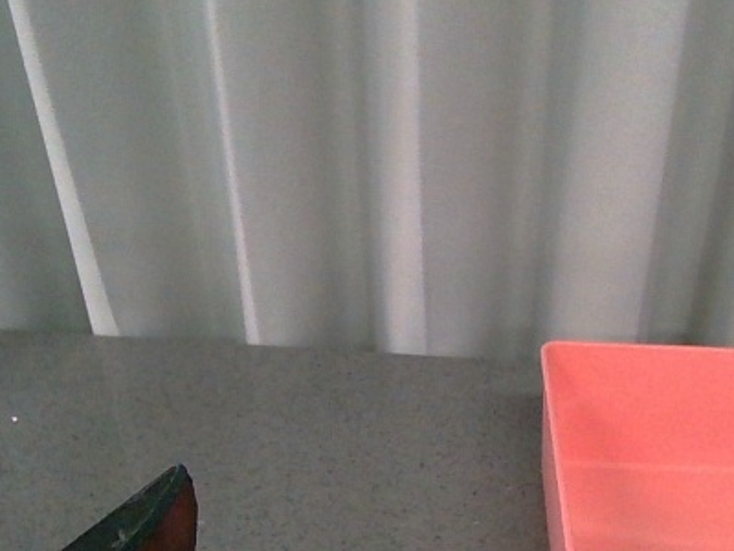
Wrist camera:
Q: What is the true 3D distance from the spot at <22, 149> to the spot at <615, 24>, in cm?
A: Approximately 53.1 cm.
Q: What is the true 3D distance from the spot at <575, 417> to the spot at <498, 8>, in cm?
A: Approximately 31.6 cm.
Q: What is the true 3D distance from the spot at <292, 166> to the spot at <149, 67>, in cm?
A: Approximately 14.6 cm.
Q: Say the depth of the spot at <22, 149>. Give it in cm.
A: Looks like 70.5 cm.
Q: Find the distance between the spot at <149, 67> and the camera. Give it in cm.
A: Estimated at 65.2 cm.
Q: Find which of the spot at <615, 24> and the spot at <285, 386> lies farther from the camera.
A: the spot at <285, 386>
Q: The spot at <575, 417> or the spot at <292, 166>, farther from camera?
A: Farther: the spot at <292, 166>
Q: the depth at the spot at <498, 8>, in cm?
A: Looks like 56.6 cm.
